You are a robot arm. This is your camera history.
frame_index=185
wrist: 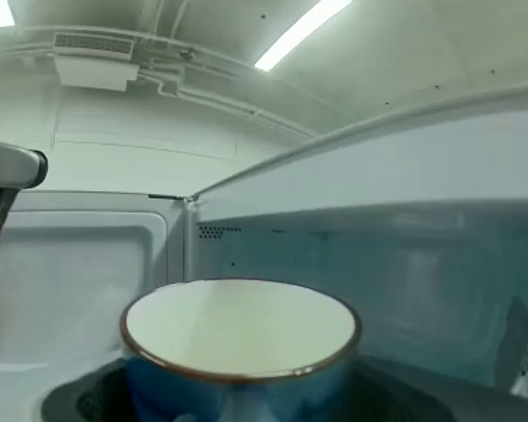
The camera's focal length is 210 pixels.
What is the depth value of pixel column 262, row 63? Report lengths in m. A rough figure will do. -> 2.2 m.
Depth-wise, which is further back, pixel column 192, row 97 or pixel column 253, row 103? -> Pixel column 253, row 103.
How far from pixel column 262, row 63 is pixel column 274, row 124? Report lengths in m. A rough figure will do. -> 1.3 m.
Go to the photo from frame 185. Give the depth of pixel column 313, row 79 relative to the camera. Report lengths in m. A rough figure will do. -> 3.7 m.
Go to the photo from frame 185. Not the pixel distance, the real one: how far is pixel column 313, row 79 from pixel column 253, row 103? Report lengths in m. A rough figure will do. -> 1.2 m.
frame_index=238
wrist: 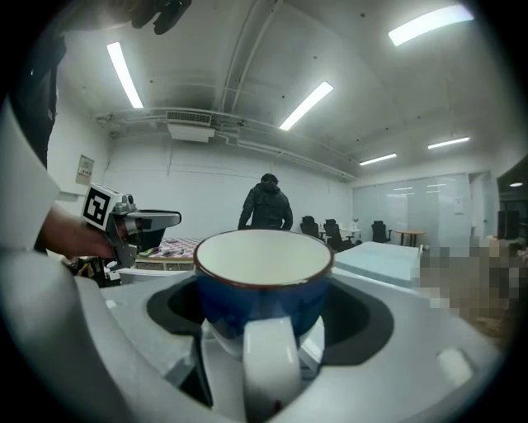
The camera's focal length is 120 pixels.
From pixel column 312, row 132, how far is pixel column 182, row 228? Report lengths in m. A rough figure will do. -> 4.7 m.
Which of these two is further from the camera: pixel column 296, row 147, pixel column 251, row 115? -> Pixel column 296, row 147.
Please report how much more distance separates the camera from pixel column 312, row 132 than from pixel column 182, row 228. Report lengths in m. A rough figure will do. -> 0.8 m.
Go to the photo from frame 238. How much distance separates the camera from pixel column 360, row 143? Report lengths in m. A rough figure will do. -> 3.6 m.
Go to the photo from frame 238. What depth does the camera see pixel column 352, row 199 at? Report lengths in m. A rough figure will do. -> 4.9 m.
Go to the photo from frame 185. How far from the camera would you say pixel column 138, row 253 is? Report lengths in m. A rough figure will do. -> 0.2 m.
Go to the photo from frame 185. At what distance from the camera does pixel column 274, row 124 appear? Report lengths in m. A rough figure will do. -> 3.5 m.
